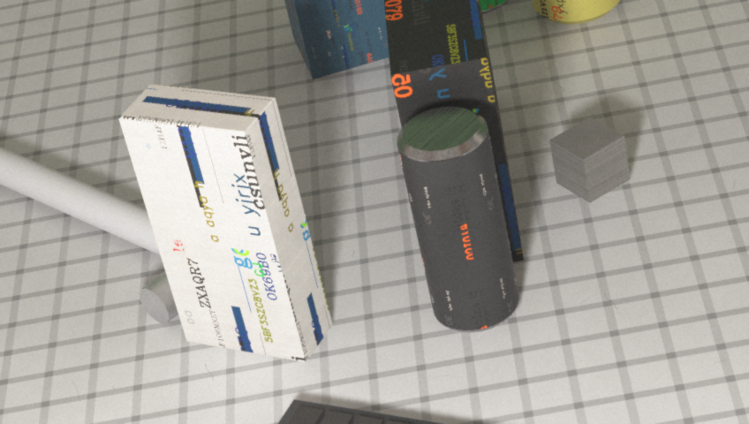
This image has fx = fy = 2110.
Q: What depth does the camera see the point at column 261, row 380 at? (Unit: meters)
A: 1.27 m
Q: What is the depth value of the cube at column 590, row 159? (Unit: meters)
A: 1.34 m
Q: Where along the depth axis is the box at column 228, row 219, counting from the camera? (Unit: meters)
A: 1.23 m
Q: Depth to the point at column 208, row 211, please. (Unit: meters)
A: 1.23 m
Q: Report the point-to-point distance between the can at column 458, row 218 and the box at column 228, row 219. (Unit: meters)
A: 0.13 m
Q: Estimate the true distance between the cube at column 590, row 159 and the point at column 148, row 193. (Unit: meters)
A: 0.29 m
